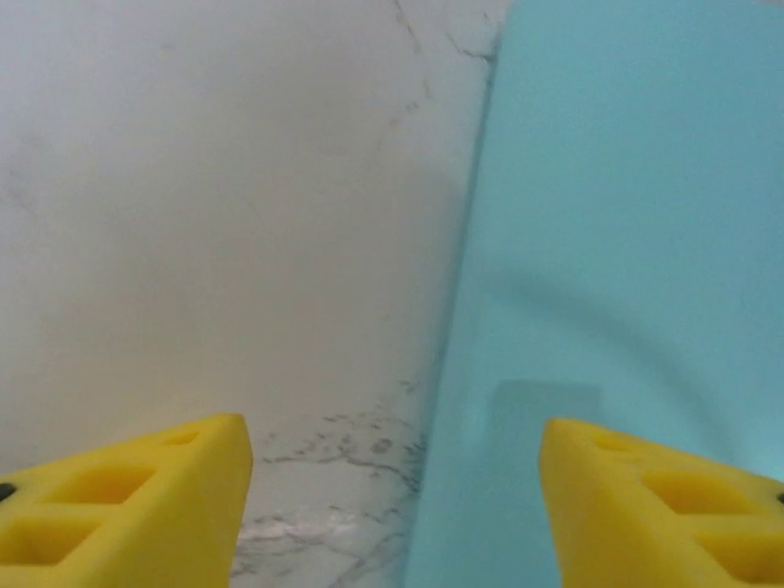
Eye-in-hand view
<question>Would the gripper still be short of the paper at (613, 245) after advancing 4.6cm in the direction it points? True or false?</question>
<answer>True</answer>
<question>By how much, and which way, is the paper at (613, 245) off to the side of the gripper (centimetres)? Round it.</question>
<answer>Right: 6cm</answer>
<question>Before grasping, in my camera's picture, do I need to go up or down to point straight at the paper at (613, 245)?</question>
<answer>Up</answer>
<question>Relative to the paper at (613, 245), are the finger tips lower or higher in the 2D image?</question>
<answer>Lower</answer>
